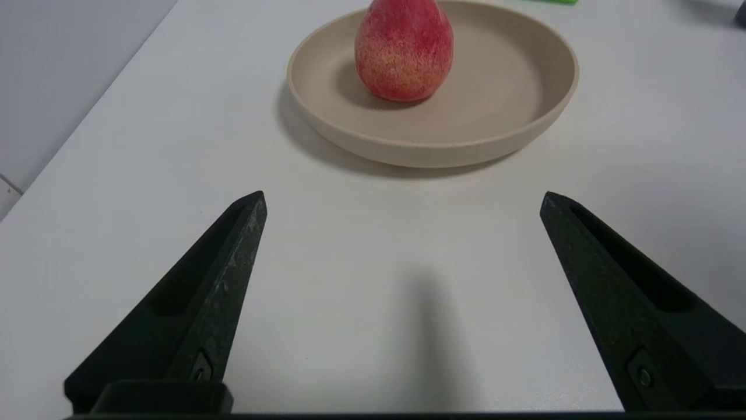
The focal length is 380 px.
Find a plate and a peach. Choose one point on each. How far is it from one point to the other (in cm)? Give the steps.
Plate: at (501, 98), depth ≈ 28.5 cm
Peach: at (405, 32), depth ≈ 24.2 cm
Offset in the image plane ≈ 8.3 cm
Depth offset = 28.5 - 24.2 = 4.3 cm
Total distance = √(offset in the image plane² + depth offset²) = √(8.3² + 4.3²) = 9.3 cm
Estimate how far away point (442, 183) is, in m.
0.243
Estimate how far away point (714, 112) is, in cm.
26.8
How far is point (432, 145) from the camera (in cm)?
22.3
